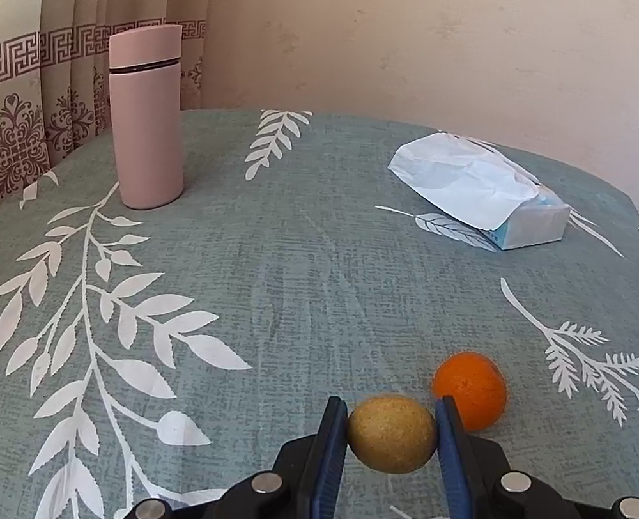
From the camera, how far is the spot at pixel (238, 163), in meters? 0.406 meters.
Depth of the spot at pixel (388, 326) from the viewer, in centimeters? 23.1 centimeters.
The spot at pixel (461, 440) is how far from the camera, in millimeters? 86 millimeters.
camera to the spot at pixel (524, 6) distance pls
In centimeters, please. 80.4 centimeters.
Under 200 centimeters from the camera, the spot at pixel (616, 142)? Yes.
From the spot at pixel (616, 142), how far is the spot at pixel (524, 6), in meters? 0.540 meters.
